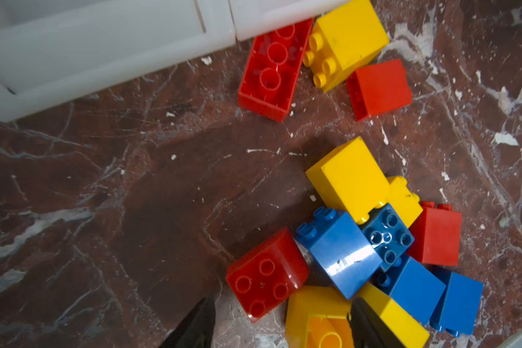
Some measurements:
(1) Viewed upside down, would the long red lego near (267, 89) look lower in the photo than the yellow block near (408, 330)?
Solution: yes
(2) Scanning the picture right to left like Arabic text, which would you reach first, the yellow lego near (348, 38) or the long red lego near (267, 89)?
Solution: the yellow lego
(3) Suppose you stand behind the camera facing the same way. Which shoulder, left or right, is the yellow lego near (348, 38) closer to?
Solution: right
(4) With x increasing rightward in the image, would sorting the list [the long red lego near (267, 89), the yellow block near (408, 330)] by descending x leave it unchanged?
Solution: no
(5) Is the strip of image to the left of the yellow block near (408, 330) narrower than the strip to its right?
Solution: no
